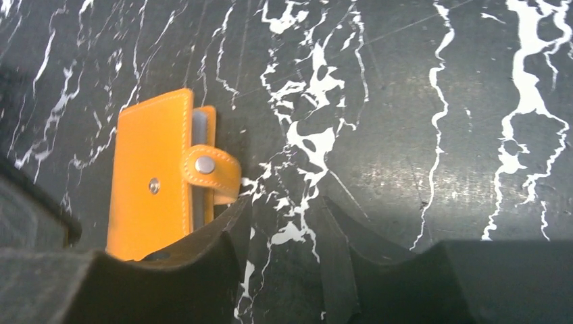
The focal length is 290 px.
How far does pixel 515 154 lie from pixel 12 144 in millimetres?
364

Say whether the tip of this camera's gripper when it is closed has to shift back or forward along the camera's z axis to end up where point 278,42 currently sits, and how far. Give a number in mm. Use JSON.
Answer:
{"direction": "forward", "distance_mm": 32}

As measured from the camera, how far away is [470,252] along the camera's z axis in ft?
0.108

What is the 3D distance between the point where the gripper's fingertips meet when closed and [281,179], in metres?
0.019

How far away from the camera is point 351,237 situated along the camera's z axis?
8.7 centimetres

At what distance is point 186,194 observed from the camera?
14.6cm

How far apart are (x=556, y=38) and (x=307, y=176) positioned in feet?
0.431

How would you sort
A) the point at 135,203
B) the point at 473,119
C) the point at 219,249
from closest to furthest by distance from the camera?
the point at 219,249
the point at 473,119
the point at 135,203

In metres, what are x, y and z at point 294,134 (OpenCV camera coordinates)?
(0.004, -0.017, 0.167)

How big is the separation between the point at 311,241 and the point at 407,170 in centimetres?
6.0

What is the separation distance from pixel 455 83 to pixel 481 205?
0.197ft

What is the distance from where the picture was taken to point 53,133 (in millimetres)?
238

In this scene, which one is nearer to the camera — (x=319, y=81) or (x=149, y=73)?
(x=319, y=81)

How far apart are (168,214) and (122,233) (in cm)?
4.3

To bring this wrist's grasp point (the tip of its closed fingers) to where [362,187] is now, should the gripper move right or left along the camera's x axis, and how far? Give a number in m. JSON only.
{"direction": "right", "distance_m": 0.040}

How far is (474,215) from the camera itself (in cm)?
13.1

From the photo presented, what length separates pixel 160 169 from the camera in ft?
0.511

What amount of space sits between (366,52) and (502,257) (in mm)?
149

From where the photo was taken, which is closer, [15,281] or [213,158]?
[15,281]

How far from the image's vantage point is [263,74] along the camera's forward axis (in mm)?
180

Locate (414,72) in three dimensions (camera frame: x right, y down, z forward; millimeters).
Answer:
(66, -48, 151)

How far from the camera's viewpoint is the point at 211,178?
0.148 meters

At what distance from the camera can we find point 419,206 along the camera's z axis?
139 millimetres

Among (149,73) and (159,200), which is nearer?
(159,200)

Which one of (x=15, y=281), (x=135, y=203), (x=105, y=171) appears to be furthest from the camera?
(x=105, y=171)

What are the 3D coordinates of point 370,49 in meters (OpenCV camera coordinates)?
(0.046, -0.064, 0.160)

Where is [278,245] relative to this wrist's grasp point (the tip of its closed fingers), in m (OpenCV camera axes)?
(-0.003, 0.025, 0.010)
